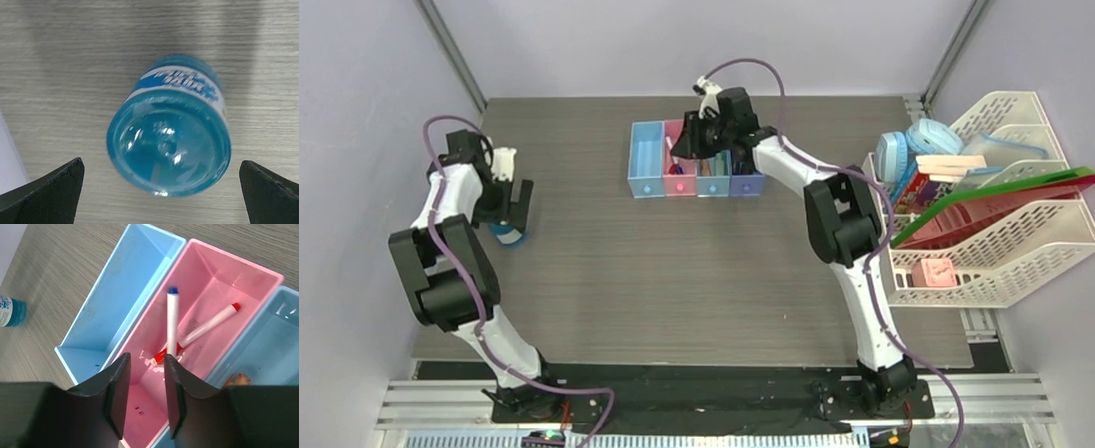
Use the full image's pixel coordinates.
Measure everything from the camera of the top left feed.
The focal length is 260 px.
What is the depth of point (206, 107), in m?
0.12
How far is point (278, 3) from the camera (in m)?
0.15
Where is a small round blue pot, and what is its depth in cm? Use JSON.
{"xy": [168, 127], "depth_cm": 12.5}
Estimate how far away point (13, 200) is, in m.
0.09
